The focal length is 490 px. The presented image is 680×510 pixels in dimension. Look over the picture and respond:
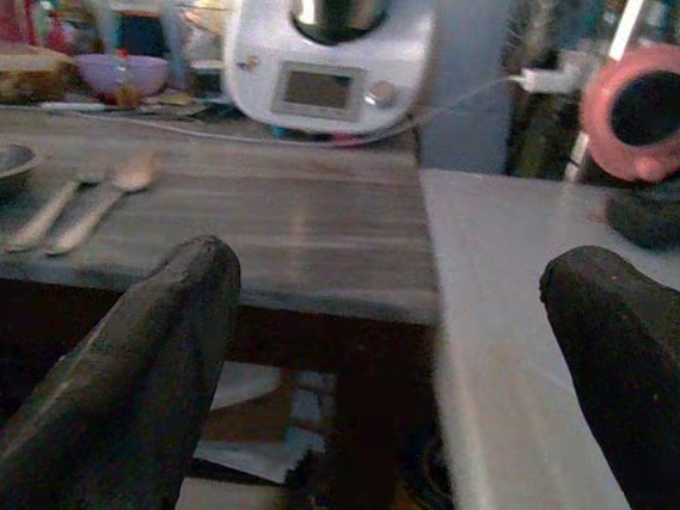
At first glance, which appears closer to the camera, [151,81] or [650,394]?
[650,394]

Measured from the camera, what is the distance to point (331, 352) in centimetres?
36.0

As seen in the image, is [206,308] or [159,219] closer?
[206,308]

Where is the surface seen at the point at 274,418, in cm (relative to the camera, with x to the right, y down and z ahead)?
(-11.4, 28.5, 85.4)

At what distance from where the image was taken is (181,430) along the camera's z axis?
2.90 inches

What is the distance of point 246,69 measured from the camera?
68.1 cm

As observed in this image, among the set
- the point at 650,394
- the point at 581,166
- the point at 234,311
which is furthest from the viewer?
the point at 581,166

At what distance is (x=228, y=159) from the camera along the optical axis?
56.3 cm

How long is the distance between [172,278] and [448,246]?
0.36 meters

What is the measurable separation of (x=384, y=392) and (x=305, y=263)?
0.12m

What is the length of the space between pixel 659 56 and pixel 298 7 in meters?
0.48

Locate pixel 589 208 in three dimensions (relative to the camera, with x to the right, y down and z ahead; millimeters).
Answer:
(288, -54, 541)

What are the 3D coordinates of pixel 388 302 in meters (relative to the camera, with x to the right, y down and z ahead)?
(0.034, 0.032, 0.331)

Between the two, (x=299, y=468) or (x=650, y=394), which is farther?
(x=299, y=468)

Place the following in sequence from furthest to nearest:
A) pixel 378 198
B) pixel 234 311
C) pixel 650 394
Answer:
pixel 378 198
pixel 234 311
pixel 650 394

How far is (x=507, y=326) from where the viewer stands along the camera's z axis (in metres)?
0.32

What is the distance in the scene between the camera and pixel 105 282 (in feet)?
1.12

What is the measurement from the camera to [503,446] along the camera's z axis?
23.5cm

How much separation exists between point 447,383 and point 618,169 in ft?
1.43

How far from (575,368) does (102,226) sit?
38.0cm

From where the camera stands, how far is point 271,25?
0.70 meters

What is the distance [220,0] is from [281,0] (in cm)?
20.4

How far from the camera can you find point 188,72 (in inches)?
34.85
